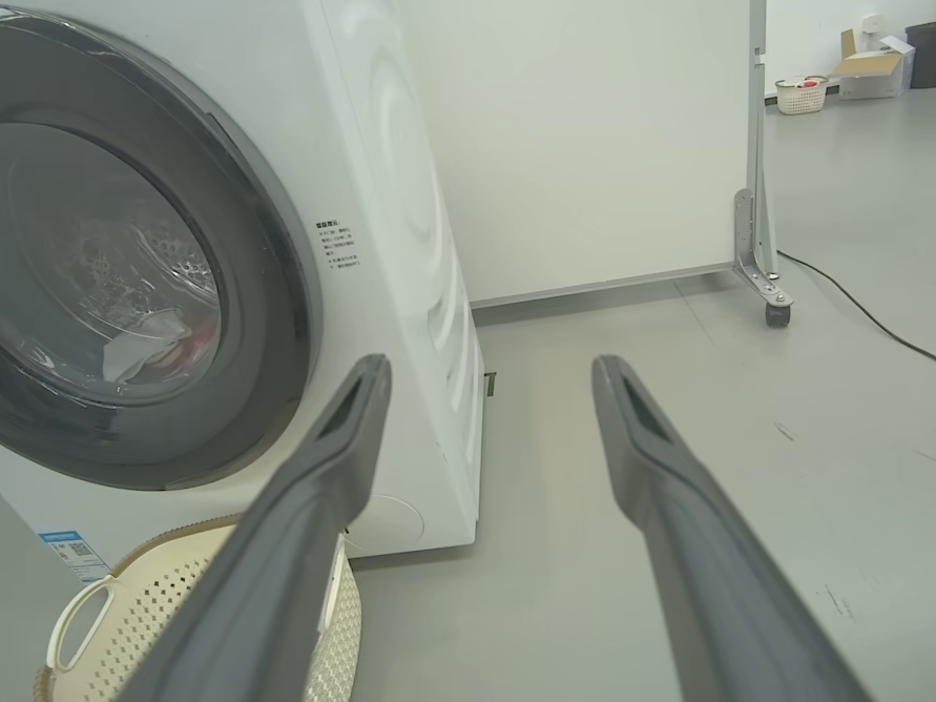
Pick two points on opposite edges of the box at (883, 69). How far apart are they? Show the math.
True size ≈ 29.6 cm
Edges: (840, 63), (910, 74)
Size in the image = √((910 - 840)² + (74 - 63)²) = 71 px
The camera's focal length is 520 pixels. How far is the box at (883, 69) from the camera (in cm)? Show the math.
Distance = focal length · true size / size in the image = 520 · 29.6 / 71 = 216.8 cm
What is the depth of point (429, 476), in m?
0.57
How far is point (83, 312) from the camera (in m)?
0.56
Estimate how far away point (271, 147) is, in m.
0.40
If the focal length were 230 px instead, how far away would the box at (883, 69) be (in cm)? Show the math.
Distance = focal length · true size / size in the image = 230 · 29.6 / 71 = 95.9 cm
